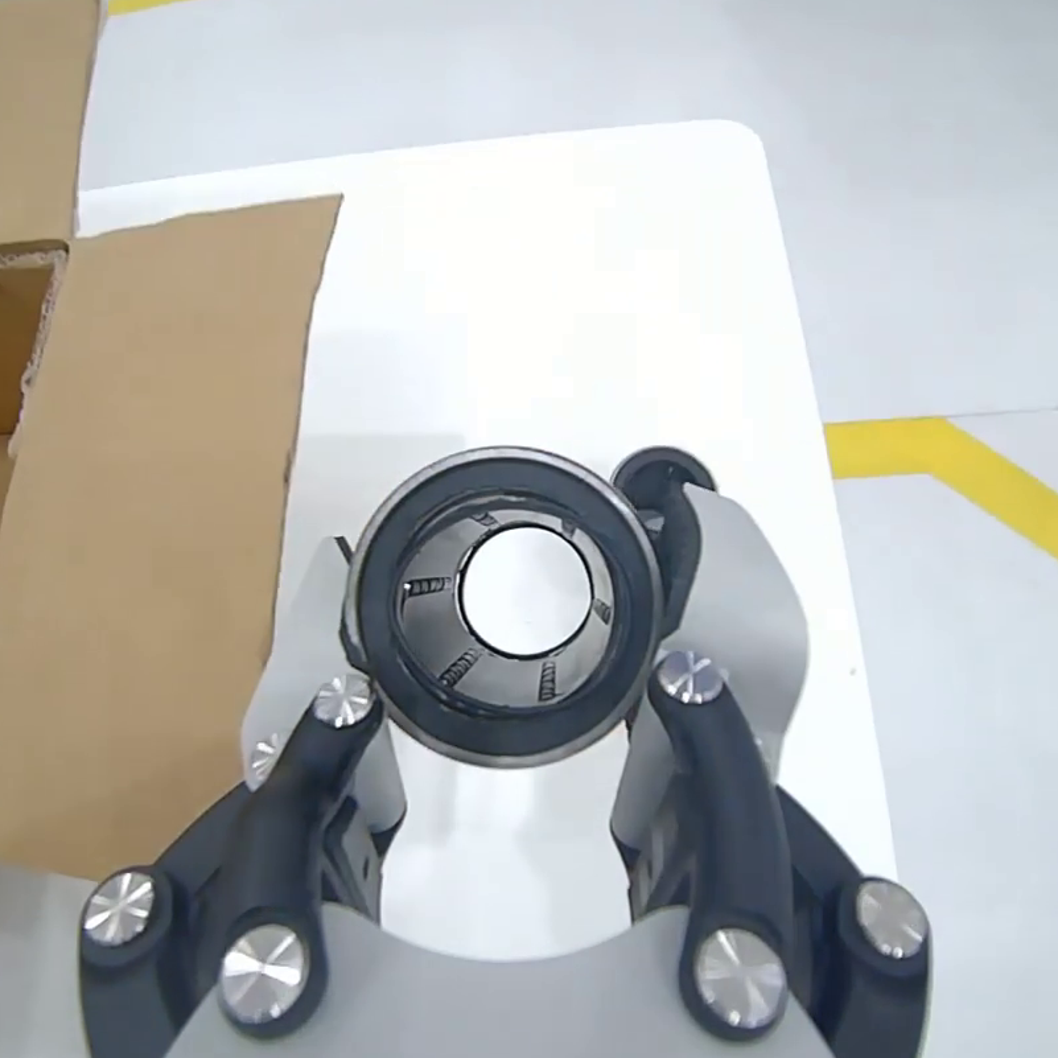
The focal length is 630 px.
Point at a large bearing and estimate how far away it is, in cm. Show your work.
Pixel: (478, 699)
Opposite edges: (424, 469), (591, 743)
Apparent span = sqrt((591 - 424)^2 + (743 - 469)^2) = 321 px
Real span: about 5.2 cm
Depth = focal length * real span / apparent span = 630 * 5.2 / 321 = 10.2 cm
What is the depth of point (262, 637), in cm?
17.4
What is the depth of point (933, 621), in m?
0.90
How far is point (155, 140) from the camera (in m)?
1.37
